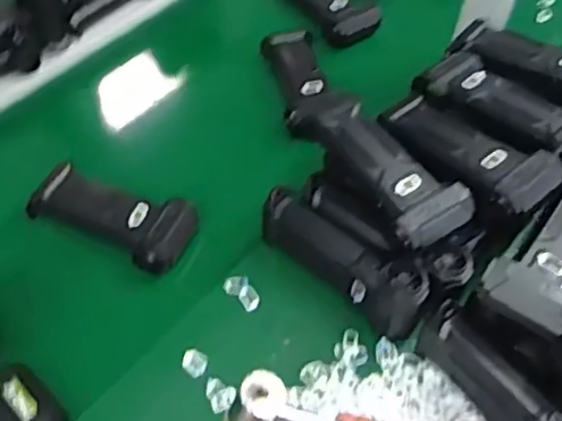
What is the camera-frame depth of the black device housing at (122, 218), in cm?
60.7
